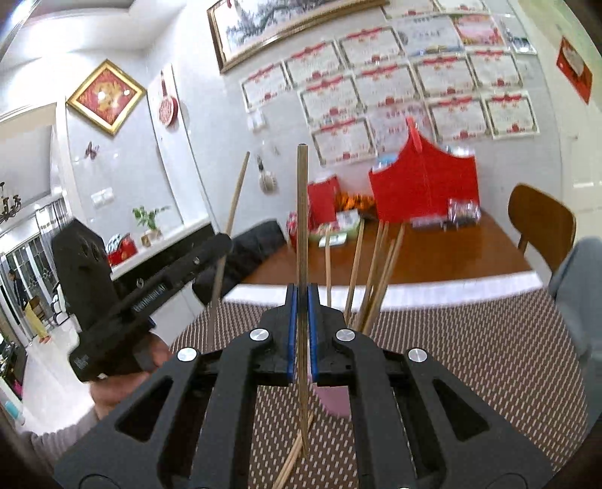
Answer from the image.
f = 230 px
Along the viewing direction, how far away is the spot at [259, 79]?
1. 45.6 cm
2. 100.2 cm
2.
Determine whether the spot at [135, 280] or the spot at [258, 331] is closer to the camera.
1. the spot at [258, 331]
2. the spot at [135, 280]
1.
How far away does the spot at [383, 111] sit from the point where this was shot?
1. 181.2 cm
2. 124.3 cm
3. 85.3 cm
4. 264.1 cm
3.
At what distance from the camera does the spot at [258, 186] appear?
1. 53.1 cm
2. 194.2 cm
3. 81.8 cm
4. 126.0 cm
4.
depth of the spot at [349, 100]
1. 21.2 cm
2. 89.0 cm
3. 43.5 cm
2.
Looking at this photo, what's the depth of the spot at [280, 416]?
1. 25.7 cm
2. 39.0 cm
1.
